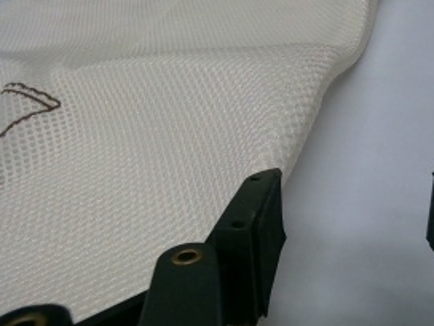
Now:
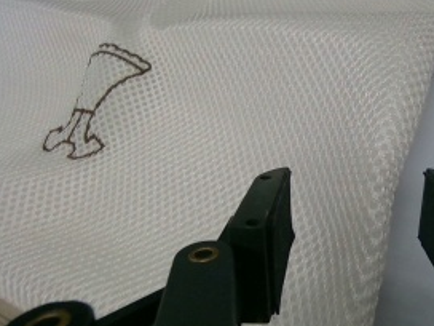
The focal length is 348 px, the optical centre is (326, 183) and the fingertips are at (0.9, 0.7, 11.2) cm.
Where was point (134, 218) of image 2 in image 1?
[28, 250]
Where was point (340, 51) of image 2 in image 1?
[236, 76]
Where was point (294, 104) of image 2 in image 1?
[194, 127]
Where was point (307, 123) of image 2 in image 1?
[205, 142]
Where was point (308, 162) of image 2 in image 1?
[204, 177]
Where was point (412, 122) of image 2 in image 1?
[298, 137]
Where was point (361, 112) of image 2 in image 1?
[250, 128]
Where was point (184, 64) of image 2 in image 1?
[94, 100]
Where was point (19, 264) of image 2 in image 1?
out of view
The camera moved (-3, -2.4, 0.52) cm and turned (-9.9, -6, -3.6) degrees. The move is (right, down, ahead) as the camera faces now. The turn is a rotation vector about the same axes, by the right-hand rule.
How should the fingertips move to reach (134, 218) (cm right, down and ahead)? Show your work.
Match in image 1: (28, 250)
Lens distortion: small
Without the rotation = (28, 250) rotated by (9.9, 6, 3.6) degrees = (88, 170)
Disparity in y = 170 - 218 = -48 px
Pixels from centre = 170 - 183 = -13 px
Depth = (focal length · move down - pixels from centre · move ahead) / disparity = (348 · (-2.4) - (-13) · 0.52) / (-48) = (-835.2 - (-6.76)) / (-48) = -828.44 / (-48) = 17.3 cm
Right of the camera = (x - centre x) · depth / focal length = (134 - 326) · 17.3 / 348 = -9.5 cm
Down from the camera = (y - centre y) · depth / focal length = (218 - 183) · 17.3 / 348 = 1.7 cm
Offset = (right, down, depth) - fingertips = (-9.5, 1.7, 17.3) - (0.9, 0.7, 11.2) = (-10.4, 1.0, 6.1) cm
Would closing now pinch that exact spot? no
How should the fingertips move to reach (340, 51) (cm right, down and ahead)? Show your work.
Match in image 1: (236, 76)
Lens distortion: small
Without the rotation = (236, 76) rotated by (9.9, 6, 3.6) degrees = (278, 4)
Disparity in x = 278 - 340 = -62 px
Pixels from centre = 278 - 326 = -48 px
Depth = (focal length · move right - pixels from centre · move ahead) / disparity = (348 · (-3) - (-48) · 0.52) / (-62) = (-1044 - (-24.96)) / (-62) = -1019.04 / (-62) = 16.4 cm
Right of the camera = (x - centre x) · depth / focal length = (340 - 326) · 16.4 / 348 = 0.7 cm
Down from the camera = (y - centre y) · depth / focal length = (51 - 183) · 16.4 / 348 = -6.2 cm
Offset = (right, down, depth) - fingertips = (0.7, -6.2, 16.4) - (0.9, 0.7, 11.2) = (-0.2, -6.9, 5.2) cm
Would closing now pinch that exact spot? no
